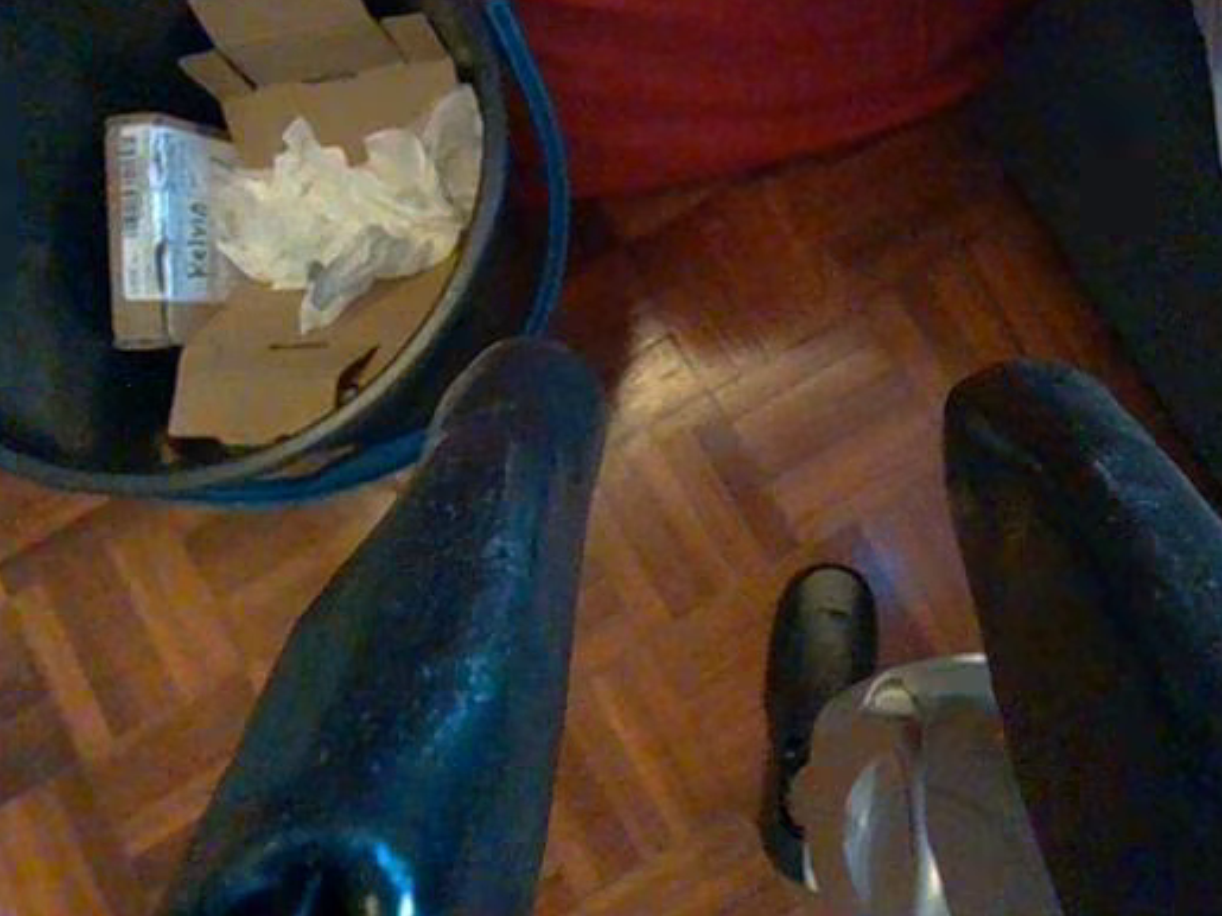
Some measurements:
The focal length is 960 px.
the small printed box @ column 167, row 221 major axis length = 12.8 centimeters
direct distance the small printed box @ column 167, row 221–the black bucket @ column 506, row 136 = 24.8 centimeters
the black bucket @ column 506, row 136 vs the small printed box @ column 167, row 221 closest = the black bucket
